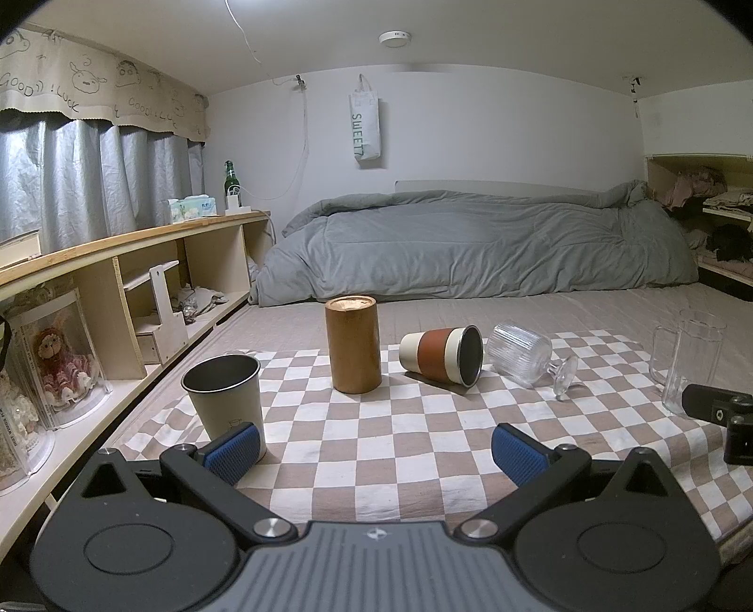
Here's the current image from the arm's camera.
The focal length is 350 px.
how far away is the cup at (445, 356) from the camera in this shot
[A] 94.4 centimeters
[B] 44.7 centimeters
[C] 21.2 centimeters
[B]
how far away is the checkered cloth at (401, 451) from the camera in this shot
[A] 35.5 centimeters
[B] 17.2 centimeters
[A]
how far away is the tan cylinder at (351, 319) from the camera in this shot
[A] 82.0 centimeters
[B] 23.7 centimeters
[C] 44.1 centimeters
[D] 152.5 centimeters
[C]
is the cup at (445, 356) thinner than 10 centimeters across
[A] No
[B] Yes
[B]
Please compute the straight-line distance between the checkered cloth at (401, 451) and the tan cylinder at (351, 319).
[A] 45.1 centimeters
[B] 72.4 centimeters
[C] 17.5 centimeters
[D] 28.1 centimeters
[C]
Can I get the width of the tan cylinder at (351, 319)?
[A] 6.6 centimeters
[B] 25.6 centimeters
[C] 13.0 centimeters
[A]
